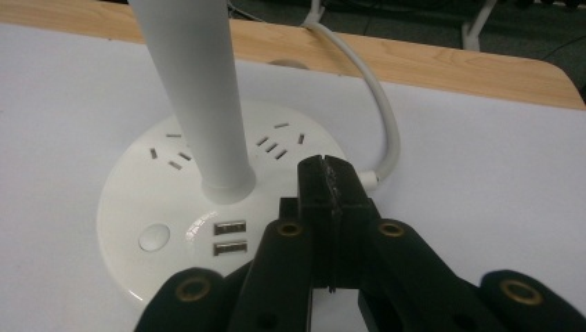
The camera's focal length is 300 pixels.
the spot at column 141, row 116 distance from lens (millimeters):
204
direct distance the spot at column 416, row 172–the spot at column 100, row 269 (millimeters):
178
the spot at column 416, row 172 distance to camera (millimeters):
181
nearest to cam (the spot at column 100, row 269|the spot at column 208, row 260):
spot at column 208, row 260
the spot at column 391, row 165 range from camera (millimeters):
167
